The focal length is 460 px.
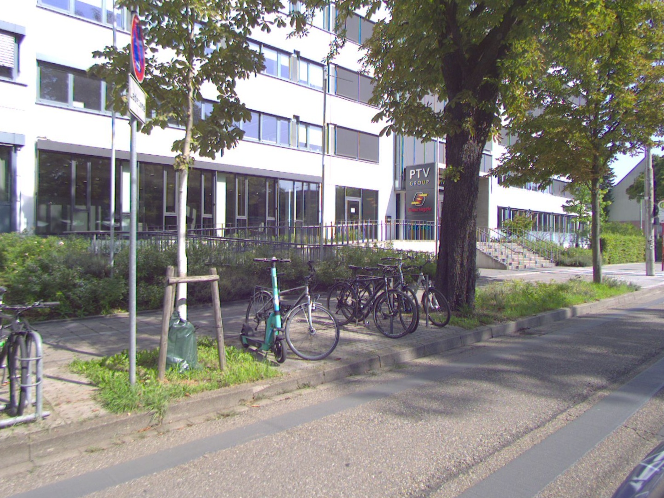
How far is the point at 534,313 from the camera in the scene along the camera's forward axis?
966cm

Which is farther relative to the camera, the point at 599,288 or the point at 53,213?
the point at 53,213

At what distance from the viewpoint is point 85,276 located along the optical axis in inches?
343

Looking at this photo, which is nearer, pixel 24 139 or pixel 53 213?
pixel 24 139

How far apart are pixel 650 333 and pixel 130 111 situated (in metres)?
8.59

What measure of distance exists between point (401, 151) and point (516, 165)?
11.4m

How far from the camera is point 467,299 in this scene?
8914mm

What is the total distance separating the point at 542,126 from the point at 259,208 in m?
16.5

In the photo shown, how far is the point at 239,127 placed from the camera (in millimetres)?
5451

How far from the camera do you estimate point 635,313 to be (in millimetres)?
10558

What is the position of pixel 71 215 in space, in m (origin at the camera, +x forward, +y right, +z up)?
(14.82, -8.93, 1.09)

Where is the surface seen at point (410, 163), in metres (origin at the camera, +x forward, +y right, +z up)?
(26.91, 4.47, 4.82)

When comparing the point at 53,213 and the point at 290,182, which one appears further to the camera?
the point at 290,182

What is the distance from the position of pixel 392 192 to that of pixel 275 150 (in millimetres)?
8851

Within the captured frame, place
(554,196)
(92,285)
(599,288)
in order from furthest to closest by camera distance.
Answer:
(554,196) → (599,288) → (92,285)

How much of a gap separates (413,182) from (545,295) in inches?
669

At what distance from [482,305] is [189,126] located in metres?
7.21

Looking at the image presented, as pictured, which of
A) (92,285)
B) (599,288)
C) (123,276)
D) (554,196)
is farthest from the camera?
(554,196)

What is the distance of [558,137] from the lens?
1544 cm

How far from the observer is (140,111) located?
3.94m

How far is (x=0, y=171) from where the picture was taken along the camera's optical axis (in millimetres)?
12110

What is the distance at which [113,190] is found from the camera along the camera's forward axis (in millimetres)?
9242

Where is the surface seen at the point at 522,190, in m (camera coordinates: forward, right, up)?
(39.44, 15.66, 4.74)
